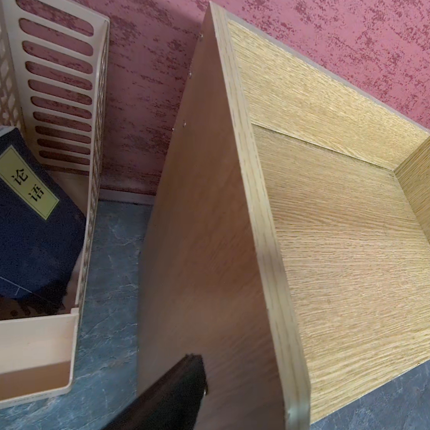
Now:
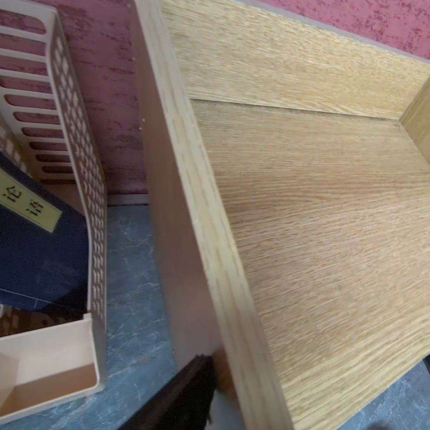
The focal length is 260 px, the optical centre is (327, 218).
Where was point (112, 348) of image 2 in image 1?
[83, 348]
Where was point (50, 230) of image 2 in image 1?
[45, 217]
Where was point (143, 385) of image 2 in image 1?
[111, 391]
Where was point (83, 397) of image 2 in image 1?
[45, 399]
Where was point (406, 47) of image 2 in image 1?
[403, 107]
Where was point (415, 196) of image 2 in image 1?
[405, 238]
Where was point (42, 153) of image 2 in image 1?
[46, 139]
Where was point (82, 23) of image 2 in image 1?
[129, 34]
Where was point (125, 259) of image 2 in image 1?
[109, 256]
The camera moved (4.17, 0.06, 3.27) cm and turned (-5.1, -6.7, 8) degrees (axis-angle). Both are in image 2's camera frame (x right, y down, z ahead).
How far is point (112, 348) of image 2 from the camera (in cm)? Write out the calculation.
Match in image 1: (83, 348)
Lens distortion: small, but non-square pixels can throw off triangulation
Depth by eye ≈ 36.1 cm
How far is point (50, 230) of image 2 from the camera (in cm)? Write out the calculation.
Match in image 1: (45, 217)
Lens distortion: small
Corrected for the turn = (45, 217) rotated by (5.1, 6.7, -8) degrees = (105, 228)
Parallax in x = 105 − 50 = 55 px
Pixels from centre = 105 − 327 = -222 px
Depth = (focal length × move right − pixels from centre × move ahead) ÷ parallax = (260 × 4.17 − (-222) × 3.27) ÷ 55 = (1084.2 − (-725.94)) ÷ 55 = 1810.14 ÷ 55 = 32.9 cm
